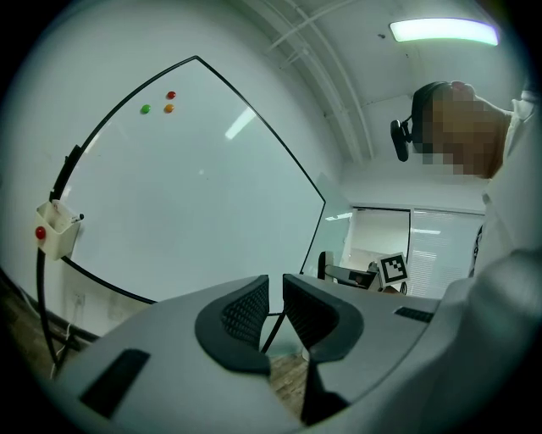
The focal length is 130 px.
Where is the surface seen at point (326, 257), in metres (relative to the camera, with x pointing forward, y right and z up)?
(0.306, 0.139, -0.110)

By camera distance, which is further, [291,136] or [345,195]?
[345,195]

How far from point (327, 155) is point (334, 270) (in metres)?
2.068

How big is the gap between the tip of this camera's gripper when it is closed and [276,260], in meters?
0.585

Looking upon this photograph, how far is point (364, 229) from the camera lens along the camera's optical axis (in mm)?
2457

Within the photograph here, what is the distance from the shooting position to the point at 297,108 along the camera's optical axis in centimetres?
130.2

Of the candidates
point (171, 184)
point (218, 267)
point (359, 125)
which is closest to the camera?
point (171, 184)

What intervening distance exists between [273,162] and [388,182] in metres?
2.243

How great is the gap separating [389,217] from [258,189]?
3028mm

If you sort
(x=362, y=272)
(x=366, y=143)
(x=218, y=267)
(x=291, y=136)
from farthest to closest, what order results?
(x=366, y=143) → (x=291, y=136) → (x=218, y=267) → (x=362, y=272)

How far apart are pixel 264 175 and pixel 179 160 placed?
0.353 m

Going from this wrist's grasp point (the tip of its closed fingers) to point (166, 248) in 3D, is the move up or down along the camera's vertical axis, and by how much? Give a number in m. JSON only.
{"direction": "down", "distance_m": 0.055}

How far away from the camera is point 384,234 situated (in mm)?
2147

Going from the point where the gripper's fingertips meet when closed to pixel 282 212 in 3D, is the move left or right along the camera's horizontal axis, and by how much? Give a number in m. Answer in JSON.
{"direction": "right", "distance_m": 0.044}

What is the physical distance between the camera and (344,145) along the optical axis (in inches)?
84.41

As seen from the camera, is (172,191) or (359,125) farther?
(359,125)

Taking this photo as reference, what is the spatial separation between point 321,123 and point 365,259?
288.2 centimetres

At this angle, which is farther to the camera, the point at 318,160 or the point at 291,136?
the point at 318,160

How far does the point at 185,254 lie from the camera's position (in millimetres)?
370

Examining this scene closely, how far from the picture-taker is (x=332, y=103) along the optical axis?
142.3cm

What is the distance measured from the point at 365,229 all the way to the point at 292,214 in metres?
2.610

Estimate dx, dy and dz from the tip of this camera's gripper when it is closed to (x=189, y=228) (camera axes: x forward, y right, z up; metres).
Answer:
(0.267, -0.283, 0.008)

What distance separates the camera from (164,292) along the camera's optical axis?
12.51 inches

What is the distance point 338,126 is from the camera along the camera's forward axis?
1.865m

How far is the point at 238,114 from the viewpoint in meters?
0.455

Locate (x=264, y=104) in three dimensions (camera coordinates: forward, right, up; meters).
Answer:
(0.966, -0.073, 1.019)

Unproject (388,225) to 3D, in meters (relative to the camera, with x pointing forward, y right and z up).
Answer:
(2.129, 2.421, -0.237)
